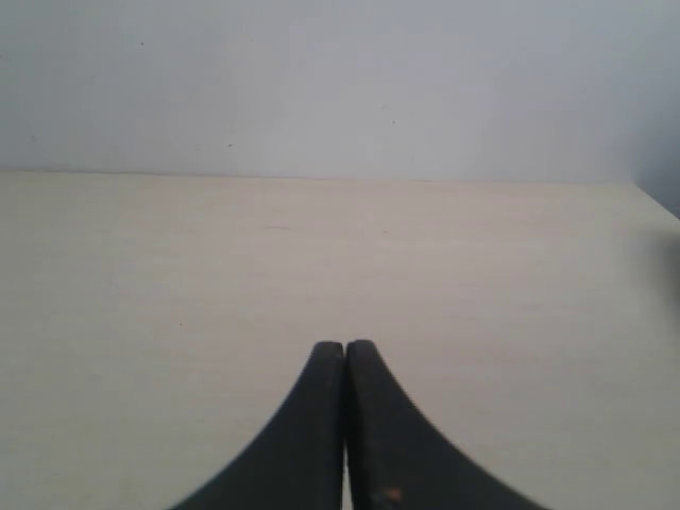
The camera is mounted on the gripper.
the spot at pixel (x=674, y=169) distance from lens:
27.6 inches.
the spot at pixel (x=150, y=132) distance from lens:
26.4 inches.
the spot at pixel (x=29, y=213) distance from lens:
23.5 inches.
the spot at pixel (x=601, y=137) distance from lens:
26.6 inches.
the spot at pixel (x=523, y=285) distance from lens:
19.8 inches.
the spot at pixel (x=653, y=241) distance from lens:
23.3 inches.
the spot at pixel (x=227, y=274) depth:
19.7 inches.
